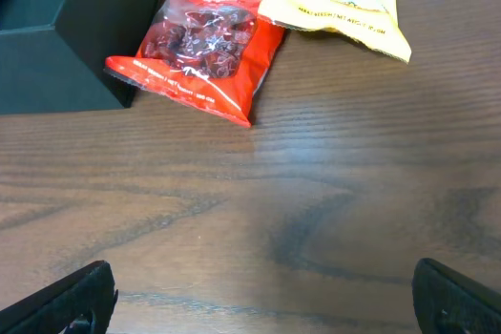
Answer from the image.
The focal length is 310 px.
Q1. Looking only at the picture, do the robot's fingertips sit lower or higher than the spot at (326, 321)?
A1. higher

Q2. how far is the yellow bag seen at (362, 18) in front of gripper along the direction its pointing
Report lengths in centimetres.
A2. 16.2

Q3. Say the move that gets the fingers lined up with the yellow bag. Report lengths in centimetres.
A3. right 6.9, up 7.8

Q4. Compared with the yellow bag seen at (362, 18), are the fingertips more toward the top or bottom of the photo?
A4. bottom

